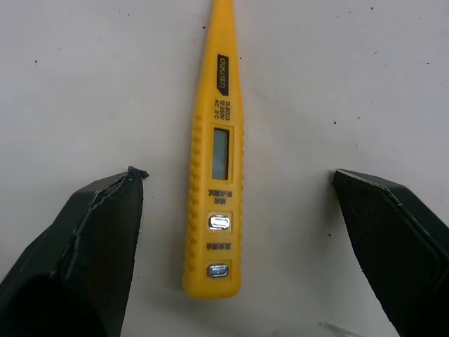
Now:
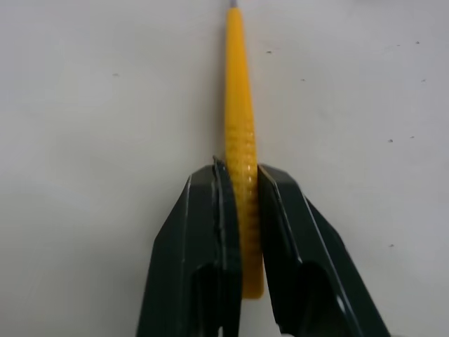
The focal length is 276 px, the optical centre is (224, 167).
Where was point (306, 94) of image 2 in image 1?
[257, 63]
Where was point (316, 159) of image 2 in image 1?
[266, 136]
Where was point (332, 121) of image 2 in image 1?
[285, 93]
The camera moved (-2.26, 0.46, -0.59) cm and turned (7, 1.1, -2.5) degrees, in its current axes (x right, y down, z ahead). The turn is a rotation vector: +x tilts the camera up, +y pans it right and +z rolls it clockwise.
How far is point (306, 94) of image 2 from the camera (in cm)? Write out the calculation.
Same point in image 1: (257, 63)
Lens distortion: small
Corrected for the turn = (257, 63) rotated by (-7, -1.1, 2.5) degrees = (254, 102)
Shift in x = 254 - 306 = -52 px
Pixels from centre = 254 - 224 = 30 px
Depth = (focal length * move right - pixels from centre * move ahead) / shift = (276 * (-2.26) - 30 * (-0.59)) / (-52) = (-623.76 - (-17.7)) / (-52) = -606.06 / (-52) = 11.7 cm
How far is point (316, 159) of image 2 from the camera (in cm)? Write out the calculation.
Same point in image 1: (266, 136)
Lens distortion: small
Corrected for the turn = (266, 136) rotated by (-7, -1.1, 2.5) degrees = (261, 172)
Shift in x = 261 - 316 = -55 px
Pixels from centre = 261 - 224 = 37 px
Depth = (focal length * move right - pixels from centre * move ahead) / shift = (276 * (-2.26) - 37 * (-0.59)) / (-55) = (-623.76 - (-21.83)) / (-55) = -601.93 / (-55) = 10.9 cm
